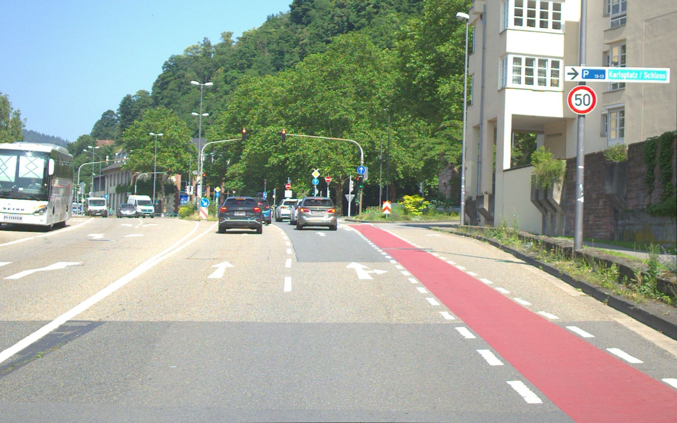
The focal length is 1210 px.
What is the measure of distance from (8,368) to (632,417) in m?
5.33

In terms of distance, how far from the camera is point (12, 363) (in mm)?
10696

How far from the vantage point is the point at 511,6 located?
56.9m

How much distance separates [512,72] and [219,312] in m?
43.2

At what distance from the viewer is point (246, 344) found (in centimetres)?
1223

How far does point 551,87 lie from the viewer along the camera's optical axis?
55.9 meters

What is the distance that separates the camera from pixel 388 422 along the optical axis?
8.15 metres

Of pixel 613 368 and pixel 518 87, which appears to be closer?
pixel 613 368

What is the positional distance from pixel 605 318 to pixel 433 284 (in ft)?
18.4

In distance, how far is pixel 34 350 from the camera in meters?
11.5

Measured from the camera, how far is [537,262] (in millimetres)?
27191

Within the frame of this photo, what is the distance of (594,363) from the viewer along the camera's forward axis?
10945 mm

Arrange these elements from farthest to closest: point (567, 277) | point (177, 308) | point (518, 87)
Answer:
1. point (518, 87)
2. point (567, 277)
3. point (177, 308)

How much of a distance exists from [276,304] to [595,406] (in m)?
8.32

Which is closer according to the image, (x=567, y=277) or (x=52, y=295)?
(x=52, y=295)

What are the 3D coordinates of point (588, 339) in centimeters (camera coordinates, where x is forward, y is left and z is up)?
(1265, -264, -138)

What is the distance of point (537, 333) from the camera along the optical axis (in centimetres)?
1311

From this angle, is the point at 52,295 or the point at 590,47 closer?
the point at 52,295

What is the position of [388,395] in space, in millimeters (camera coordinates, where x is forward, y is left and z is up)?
(9243, -396, -1431)

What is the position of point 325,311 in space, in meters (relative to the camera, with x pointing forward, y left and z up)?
(15.67, 0.14, -1.35)

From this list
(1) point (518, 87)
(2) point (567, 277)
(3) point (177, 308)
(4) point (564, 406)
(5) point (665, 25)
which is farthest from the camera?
(1) point (518, 87)

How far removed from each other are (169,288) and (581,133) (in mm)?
40757

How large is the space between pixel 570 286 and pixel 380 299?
4.30m
